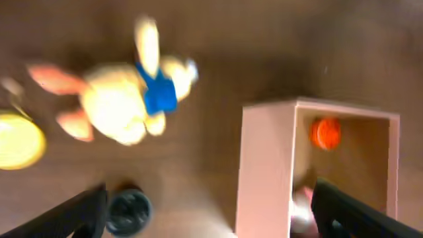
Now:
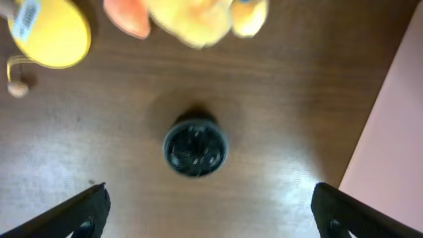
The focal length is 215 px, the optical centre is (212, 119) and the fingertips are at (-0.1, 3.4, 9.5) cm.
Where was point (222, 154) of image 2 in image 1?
[147, 212]
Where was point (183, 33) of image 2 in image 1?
[117, 137]
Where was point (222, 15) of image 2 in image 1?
[141, 128]
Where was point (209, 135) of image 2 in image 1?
[138, 200]
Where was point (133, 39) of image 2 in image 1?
[81, 142]
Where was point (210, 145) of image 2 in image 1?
[139, 207]
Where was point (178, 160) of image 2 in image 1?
[114, 225]
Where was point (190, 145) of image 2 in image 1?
[125, 210]
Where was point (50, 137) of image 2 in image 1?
out of view
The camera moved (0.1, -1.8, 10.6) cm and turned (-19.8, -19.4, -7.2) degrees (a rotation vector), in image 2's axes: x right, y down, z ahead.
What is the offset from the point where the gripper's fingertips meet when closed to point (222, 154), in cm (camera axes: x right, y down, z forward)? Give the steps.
Match in image 1: (147, 212)
Lens distortion: small
With the camera's turn undone = (147, 212) rotated by (19.8, 19.4, 7.2) degrees = (219, 127)
Parallax in y = 127 - 154 = -27 px
Pixels from centre = 127 - 119 = 8 px
Depth = (focal length × move down - pixels from centre × move ahead) / parallax = (215 × (-1.8) - 8 × 10.6) / (-27) = (-387 - 84.8) / (-27) = -471.8 / (-27) = 17.5 cm
Right of the camera = (x - centre x) × depth / focal length = (222 - 212) × 17.5 / 215 = 0.8 cm
Down from the camera = (y - centre y) × depth / focal length = (154 - 119) × 17.5 / 215 = 2.8 cm
From the fingertips = (right, down, depth) - fingertips = (0.8, 2.8, 17.5) - (-0.1, 3.4, 9.5) = (0.9, -0.6, 8.0) cm
Between the fingers? no
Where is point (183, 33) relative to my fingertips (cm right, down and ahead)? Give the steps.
Match in image 1: (117, 137)
Lens distortion: small
With the camera's turn undone = (117, 137) rotated by (19.8, 19.4, 7.2) degrees = (197, 55)
Parallax in y = 55 - 33 = 22 px
Pixels from centre = 55 - 119 = -64 px
Depth = (focal length × move down - pixels from centre × move ahead) / parallax = (215 × (-1.8) - (-64) × 10.6) / 22 = (-387 - (-678.4)) / 22 = 291.4 / 22 = 13.2 cm
Right of the camera = (x - centre x) × depth / focal length = (183 - 212) × 13.2 / 215 = -1.8 cm
Down from the camera = (y - centre y) × depth / focal length = (33 - 119) × 13.2 / 215 = -5.3 cm
From the fingertips = (right, down, depth) - fingertips = (-1.8, -5.3, 13.2) - (-0.1, 3.4, 9.5) = (-1.7, -8.7, 3.7) cm
Between the fingers? no
